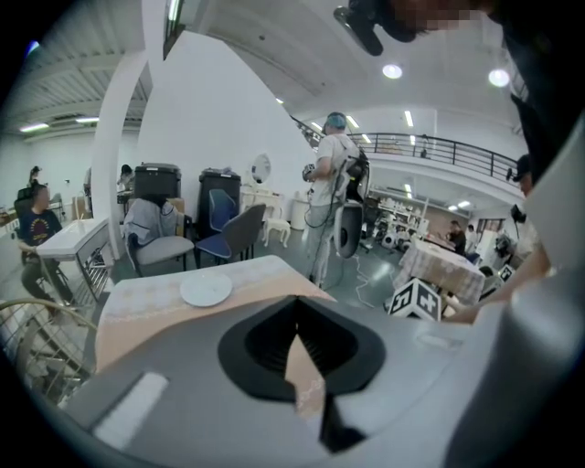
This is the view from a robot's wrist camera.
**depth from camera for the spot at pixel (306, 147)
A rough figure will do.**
3.5 metres

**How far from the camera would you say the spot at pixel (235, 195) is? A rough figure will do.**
1.9 metres

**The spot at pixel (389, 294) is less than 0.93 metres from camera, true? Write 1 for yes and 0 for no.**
0

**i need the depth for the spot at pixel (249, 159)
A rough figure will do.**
2.6 metres

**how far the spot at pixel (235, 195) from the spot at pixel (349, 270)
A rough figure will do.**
2.1 metres

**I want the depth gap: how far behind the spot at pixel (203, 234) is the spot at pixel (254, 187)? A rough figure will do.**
1.0 metres

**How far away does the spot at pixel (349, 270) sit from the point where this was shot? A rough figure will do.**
2.1 metres

